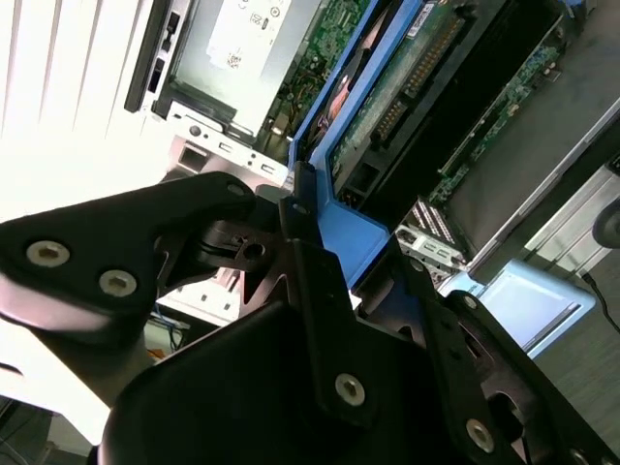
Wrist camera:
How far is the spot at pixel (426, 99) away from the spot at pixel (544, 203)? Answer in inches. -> 10.4
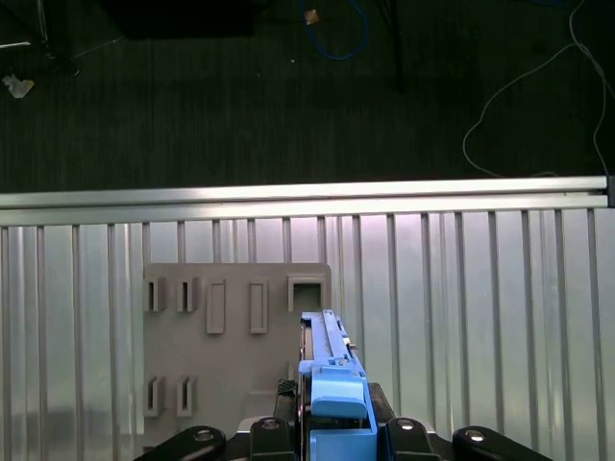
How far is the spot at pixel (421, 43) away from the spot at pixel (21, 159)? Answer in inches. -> 54.6
